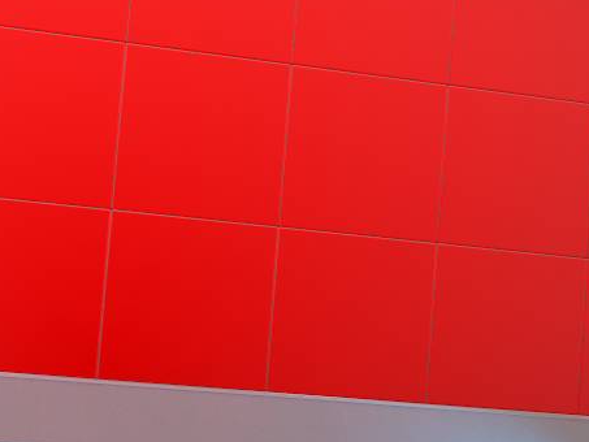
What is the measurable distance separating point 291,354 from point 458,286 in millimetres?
567

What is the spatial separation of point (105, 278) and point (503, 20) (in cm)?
150

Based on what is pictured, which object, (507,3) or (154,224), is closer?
(154,224)

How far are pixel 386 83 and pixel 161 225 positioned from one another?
828 mm

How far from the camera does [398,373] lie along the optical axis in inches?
138

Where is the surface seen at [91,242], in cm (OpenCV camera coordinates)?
(-59, 6, 340)

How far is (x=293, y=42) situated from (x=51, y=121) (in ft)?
2.52

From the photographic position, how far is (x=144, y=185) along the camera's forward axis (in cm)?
345

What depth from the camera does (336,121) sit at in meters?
3.57

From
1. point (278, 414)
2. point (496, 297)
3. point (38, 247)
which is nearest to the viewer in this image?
point (278, 414)

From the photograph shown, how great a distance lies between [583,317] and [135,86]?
1.56 m

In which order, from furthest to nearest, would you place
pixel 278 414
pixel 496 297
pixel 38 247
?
1. pixel 496 297
2. pixel 38 247
3. pixel 278 414

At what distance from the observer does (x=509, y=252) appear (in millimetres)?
3618

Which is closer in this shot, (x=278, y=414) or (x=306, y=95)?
(x=278, y=414)

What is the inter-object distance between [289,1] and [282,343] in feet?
3.43

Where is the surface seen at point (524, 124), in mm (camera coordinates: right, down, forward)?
(731, -306, 3682)

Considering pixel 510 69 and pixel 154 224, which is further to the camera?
pixel 510 69

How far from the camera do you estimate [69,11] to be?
348 cm

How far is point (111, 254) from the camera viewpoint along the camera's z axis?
3.40m

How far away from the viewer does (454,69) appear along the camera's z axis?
366 centimetres

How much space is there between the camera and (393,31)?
364 cm

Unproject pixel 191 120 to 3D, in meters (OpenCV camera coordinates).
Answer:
(-0.31, -0.30, 3.50)

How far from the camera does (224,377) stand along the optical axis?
11.2 feet
